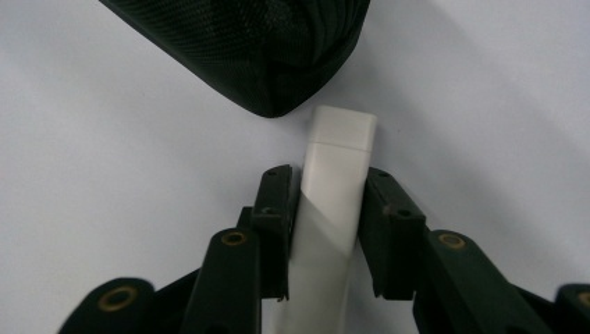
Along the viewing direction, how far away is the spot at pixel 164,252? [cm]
11.2 centimeters
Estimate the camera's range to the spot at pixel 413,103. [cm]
11.1 centimeters
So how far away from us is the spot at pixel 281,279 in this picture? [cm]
7.0 centimeters
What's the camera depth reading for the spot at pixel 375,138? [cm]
11.1 centimeters
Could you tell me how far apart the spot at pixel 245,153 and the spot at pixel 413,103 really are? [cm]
6.5 centimeters
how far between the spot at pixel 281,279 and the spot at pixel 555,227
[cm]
10.7 centimeters
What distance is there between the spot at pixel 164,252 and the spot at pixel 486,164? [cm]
12.3 centimeters
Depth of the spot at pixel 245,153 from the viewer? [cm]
11.2 centimeters
